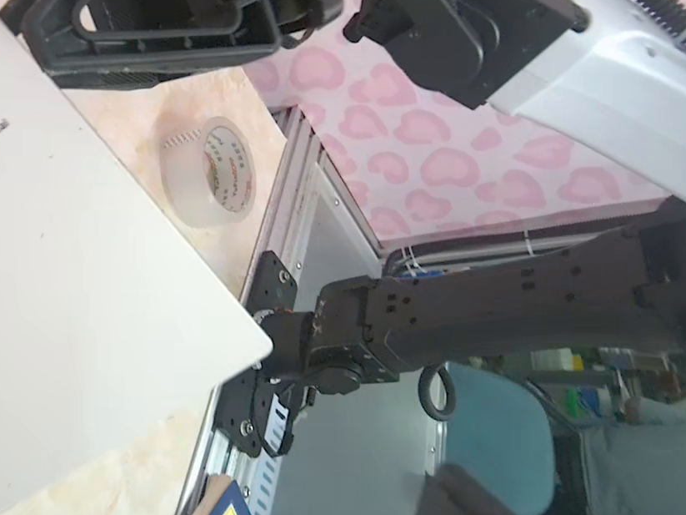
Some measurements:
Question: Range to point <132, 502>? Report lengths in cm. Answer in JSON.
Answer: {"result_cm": 44.0}

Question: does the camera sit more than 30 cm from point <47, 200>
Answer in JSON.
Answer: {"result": false}

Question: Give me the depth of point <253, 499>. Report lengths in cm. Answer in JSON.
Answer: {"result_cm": 58.2}

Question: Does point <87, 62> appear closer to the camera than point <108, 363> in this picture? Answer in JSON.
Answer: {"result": true}

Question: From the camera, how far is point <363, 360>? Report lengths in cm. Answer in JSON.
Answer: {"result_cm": 53.1}

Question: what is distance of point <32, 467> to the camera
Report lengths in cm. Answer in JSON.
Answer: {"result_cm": 22.8}

